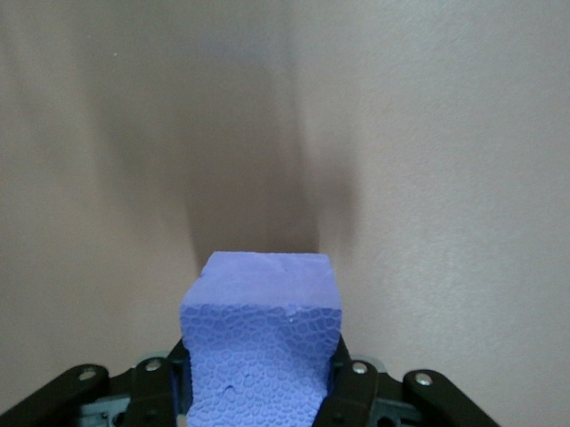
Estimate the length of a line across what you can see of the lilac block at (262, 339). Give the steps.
Real size: about 5.5 cm
Edges: (183, 339), (338, 339)
Size in pixels = 338 - 183 = 155 px
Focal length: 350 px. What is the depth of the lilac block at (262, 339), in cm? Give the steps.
Distance = focal length * real size / size in pixels = 350 * 5.5 / 155 = 12.4 cm
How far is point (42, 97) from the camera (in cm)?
19.5
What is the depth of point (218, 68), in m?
0.177
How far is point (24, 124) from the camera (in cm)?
20.0
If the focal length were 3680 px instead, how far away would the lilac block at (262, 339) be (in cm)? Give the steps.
Distance = focal length * real size / size in pixels = 3680 * 5.5 / 155 = 130.6 cm
